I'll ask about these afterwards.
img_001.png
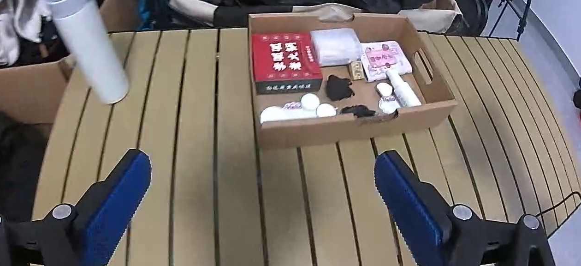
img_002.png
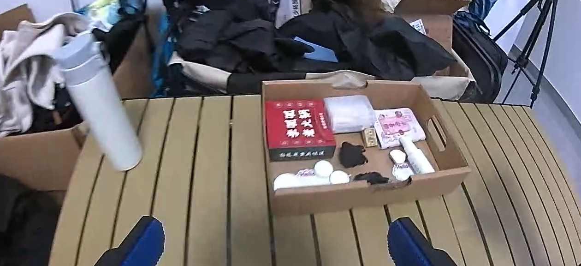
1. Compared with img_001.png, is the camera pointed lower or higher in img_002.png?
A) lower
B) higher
B)
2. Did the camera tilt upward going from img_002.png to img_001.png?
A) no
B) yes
A)
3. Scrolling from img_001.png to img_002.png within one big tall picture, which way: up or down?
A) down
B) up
B)
